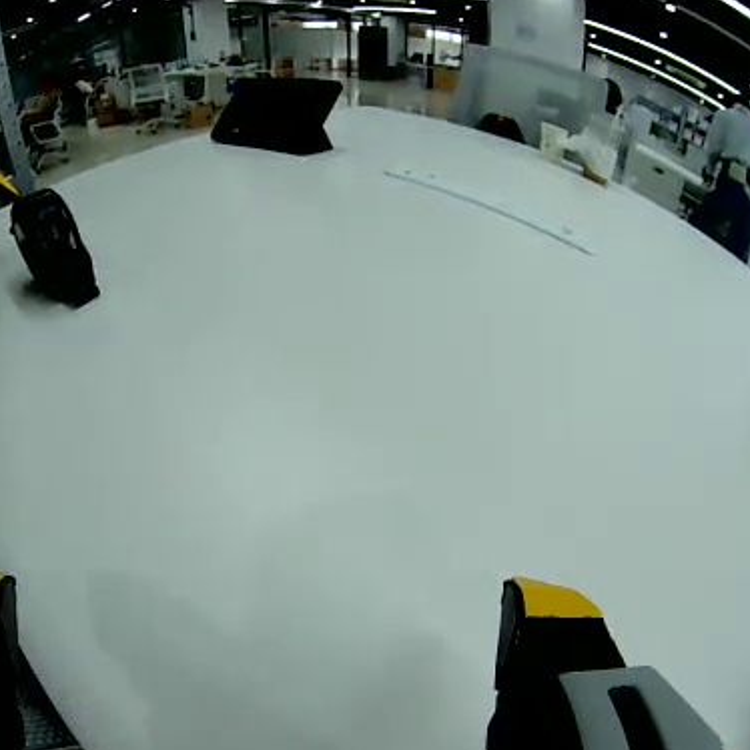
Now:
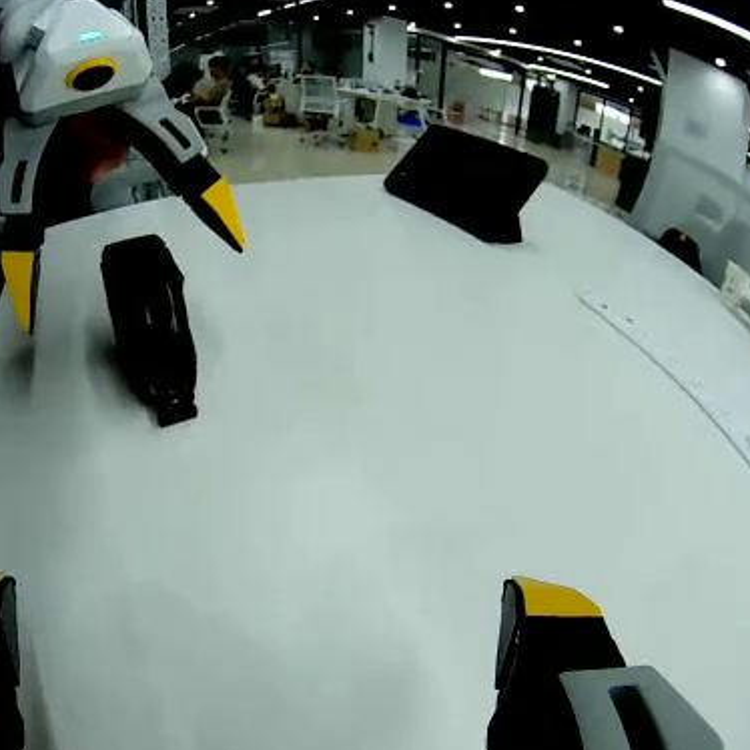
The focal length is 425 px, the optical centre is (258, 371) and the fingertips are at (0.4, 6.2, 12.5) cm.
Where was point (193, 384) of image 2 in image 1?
[93, 275]
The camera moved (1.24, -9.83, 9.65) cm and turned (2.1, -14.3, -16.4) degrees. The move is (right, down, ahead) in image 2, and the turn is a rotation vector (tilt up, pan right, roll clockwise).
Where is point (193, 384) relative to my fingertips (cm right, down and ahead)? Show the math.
Match in image 1: (93, 275)
Lens distortion: too large to triangulate
Depth by eye ≈ 25.2 cm
Right of the camera = (x - centre x) × depth / focal length = (193 - 258) × 25.2 / 425 = -3.9 cm
Down from the camera = (y - centre y) × depth / focal length = (384 - 371) × 25.2 / 425 = 0.8 cm
Offset = (right, down, depth) - fingertips = (-3.9, 0.8, 25.2) - (0.4, 6.2, 12.5) = (-4.3, -5.4, 12.7) cm
Is that point where the fingertips would close? no
